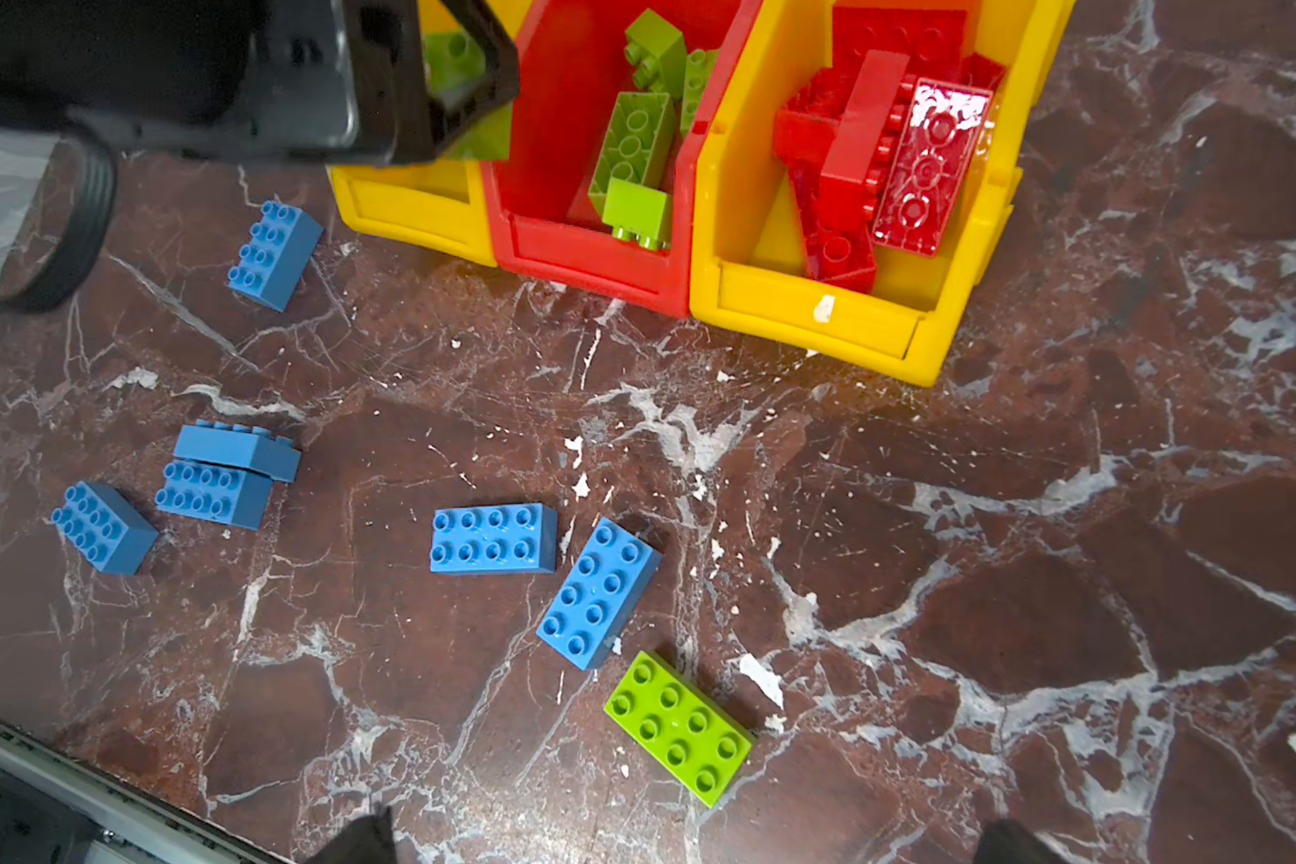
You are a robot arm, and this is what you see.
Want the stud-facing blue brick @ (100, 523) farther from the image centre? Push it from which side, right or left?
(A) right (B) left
(A) right

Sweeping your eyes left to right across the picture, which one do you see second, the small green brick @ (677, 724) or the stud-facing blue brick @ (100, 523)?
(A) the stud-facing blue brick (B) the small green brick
(B) the small green brick

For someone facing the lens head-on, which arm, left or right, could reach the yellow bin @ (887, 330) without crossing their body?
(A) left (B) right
(A) left

